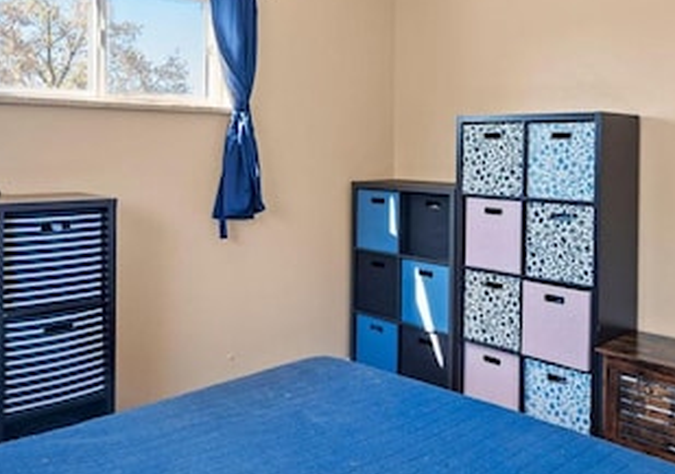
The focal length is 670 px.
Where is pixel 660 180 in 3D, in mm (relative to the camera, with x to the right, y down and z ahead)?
(1493, -262, 2935)

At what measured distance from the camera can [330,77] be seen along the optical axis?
12.5 ft

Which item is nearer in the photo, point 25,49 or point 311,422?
point 311,422

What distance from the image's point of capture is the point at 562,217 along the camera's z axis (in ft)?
9.55

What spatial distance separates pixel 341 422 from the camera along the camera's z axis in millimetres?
1795

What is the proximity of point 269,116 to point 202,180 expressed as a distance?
515 mm

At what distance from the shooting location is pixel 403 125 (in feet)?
13.6

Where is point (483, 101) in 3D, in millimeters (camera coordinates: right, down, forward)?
(836, -772, 3675)

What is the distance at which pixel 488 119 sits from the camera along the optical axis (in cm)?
315

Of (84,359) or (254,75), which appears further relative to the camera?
(254,75)

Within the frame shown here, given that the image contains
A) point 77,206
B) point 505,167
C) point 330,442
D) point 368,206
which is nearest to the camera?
point 330,442

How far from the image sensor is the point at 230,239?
3.50 m

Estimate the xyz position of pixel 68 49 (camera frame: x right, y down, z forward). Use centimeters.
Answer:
(-116, -82, 297)

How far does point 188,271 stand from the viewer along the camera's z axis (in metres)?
3.36

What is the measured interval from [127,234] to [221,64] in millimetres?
945

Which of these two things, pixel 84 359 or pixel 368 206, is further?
pixel 368 206

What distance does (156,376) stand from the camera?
10.8 ft

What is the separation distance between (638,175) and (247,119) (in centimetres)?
193

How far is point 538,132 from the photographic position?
2973mm

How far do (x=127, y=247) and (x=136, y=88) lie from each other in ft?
2.43

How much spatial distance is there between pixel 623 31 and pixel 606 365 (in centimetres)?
156

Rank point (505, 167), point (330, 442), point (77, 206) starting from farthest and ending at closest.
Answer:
point (505, 167), point (77, 206), point (330, 442)

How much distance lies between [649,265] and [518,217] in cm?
65
